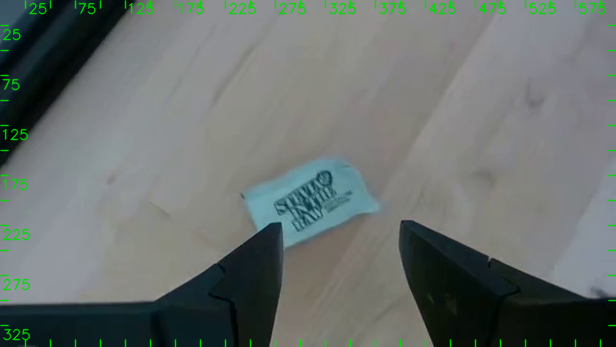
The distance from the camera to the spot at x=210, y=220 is 143 mm.
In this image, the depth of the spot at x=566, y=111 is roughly 155 mm.
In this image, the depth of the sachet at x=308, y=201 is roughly 144 mm.
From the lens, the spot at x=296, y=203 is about 144 mm away.
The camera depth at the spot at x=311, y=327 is 141 mm.
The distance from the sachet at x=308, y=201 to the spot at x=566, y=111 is 138 mm.
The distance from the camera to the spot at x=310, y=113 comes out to 150 mm.
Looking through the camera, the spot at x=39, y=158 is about 142 mm away.
